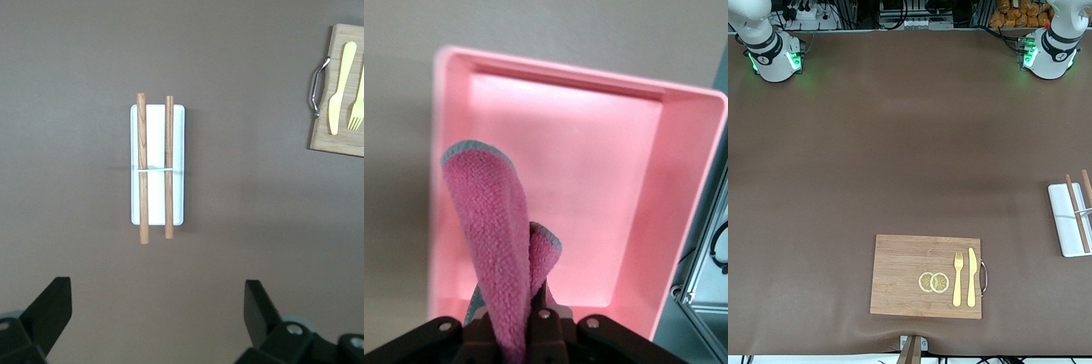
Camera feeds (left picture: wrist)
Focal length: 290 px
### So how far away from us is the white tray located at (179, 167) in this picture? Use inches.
23.1 in

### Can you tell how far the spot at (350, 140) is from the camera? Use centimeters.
58.3 cm

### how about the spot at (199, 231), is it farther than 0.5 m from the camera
yes

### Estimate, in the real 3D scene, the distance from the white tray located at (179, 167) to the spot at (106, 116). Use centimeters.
17.7 cm

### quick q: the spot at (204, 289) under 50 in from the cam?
yes

